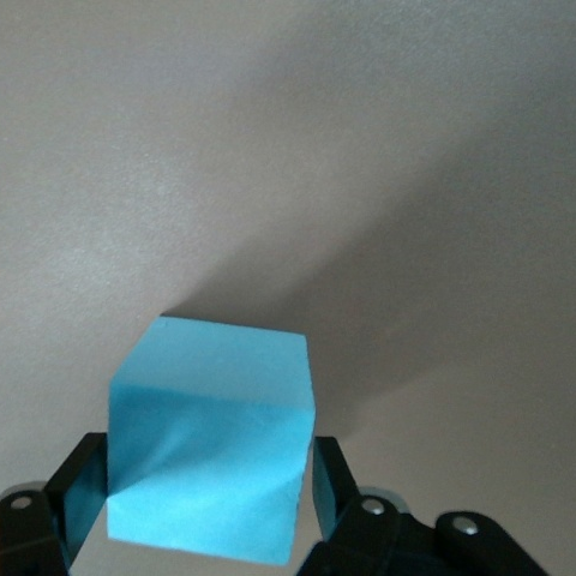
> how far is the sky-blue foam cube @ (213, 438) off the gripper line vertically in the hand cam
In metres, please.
up by 0.022
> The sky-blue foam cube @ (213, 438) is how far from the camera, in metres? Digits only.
0.137
